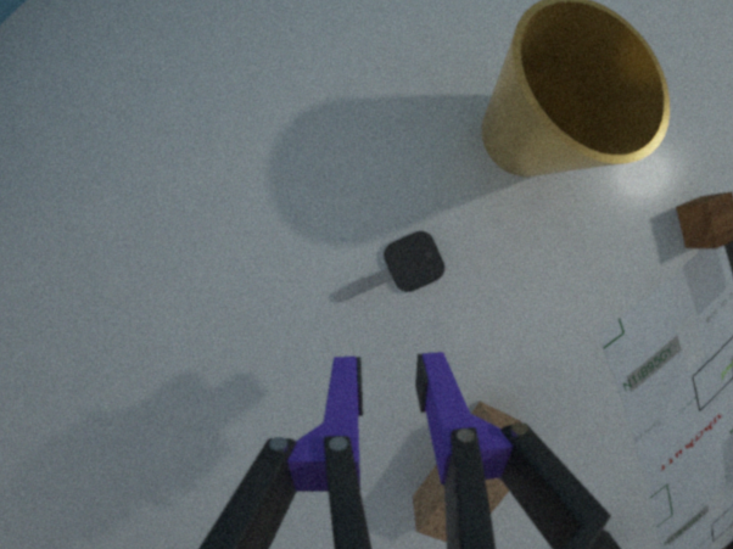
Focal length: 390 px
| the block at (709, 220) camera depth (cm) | 16.4 |
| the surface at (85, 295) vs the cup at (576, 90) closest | cup at (576, 90) |
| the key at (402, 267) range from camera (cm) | 19.8 |
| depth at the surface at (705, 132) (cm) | 18.7 |
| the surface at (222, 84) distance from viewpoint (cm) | 19.9 |
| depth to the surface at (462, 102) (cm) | 19.5 |
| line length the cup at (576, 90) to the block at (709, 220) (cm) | 11.3 |
